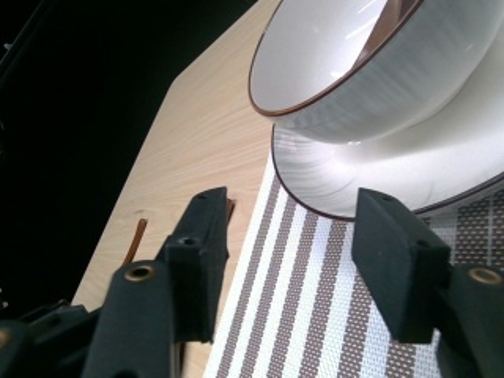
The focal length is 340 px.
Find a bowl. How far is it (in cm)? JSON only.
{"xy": [363, 63], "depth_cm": 10.6}
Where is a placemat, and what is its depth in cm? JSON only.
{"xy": [301, 328], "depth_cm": 17.7}
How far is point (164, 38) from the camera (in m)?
1.38
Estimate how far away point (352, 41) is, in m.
0.19
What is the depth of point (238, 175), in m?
0.31
